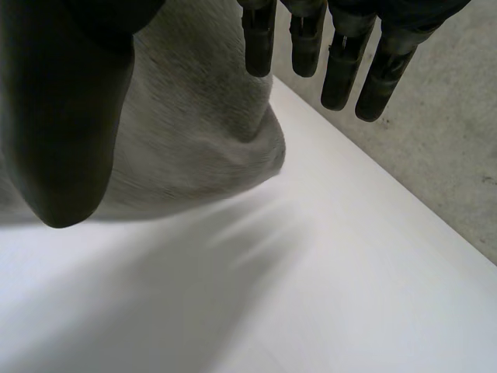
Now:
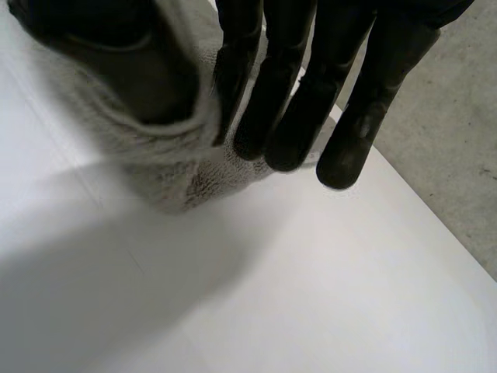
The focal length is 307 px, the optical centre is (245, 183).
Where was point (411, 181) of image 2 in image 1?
[419, 194]
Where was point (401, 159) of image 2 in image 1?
[406, 175]
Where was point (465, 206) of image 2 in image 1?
[474, 213]
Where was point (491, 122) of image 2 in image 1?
[483, 133]
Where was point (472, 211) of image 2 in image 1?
[481, 217]
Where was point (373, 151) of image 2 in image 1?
[380, 170]
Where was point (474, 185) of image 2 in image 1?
[478, 192]
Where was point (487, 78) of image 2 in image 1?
[472, 96]
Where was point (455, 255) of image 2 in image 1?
[472, 260]
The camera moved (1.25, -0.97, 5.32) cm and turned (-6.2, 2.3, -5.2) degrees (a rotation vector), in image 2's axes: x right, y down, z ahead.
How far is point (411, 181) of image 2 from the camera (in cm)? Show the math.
Same point in image 1: (419, 194)
Lens distortion: small
Corrected for the turn = (419, 194) rotated by (6.2, -2.3, 5.2) degrees = (403, 176)
Parallax in x = 403 - 411 = -8 px, too small to triangulate
Estimated depth: about 57.7 cm
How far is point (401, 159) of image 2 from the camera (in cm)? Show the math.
Same point in image 1: (406, 175)
Lens distortion: small
Corrected for the turn = (406, 175) rotated by (6.2, -2.3, 5.2) degrees = (393, 156)
Parallax in x = 393 - 401 = -8 px, too small to triangulate
Estimated depth: about 57.9 cm
